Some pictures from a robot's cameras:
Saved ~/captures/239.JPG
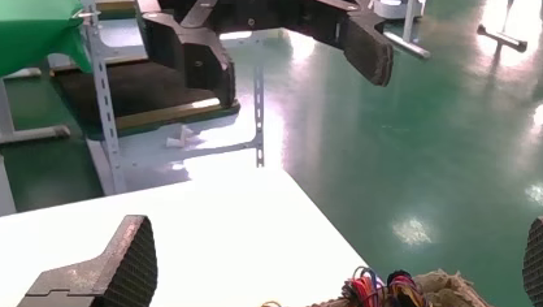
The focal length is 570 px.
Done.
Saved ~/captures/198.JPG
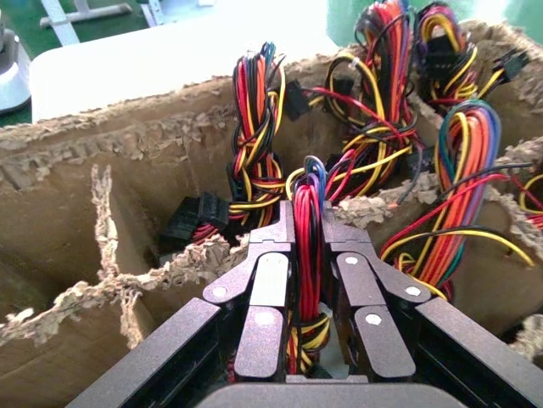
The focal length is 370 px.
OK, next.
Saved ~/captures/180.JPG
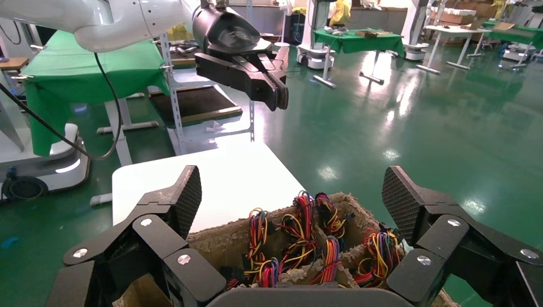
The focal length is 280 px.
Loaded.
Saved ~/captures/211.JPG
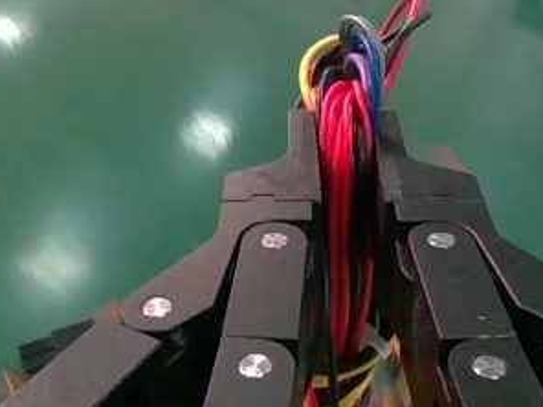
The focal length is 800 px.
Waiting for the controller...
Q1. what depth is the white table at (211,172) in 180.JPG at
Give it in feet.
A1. around 3.4 feet

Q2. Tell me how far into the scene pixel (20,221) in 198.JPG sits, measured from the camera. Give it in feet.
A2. around 0.8 feet

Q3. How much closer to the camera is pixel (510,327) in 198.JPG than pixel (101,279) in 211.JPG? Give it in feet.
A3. 4.9 feet

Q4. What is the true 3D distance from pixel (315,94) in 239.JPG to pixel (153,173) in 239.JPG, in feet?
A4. around 5.2 feet

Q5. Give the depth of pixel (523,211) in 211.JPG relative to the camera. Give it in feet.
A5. around 7.3 feet

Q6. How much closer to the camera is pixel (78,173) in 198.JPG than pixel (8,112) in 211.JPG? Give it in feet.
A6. 5.9 feet

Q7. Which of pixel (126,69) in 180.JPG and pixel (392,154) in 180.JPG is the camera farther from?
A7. pixel (392,154) in 180.JPG

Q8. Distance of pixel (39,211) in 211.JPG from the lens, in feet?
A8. around 5.9 feet

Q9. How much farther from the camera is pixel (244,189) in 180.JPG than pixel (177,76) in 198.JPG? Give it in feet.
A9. 0.7 feet

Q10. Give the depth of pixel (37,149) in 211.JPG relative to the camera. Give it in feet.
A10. around 6.4 feet

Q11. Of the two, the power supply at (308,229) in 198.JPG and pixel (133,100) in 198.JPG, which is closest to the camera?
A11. the power supply at (308,229) in 198.JPG

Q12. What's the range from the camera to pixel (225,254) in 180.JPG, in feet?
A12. around 1.5 feet

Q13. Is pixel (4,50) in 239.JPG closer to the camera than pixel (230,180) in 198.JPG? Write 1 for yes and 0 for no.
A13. 0

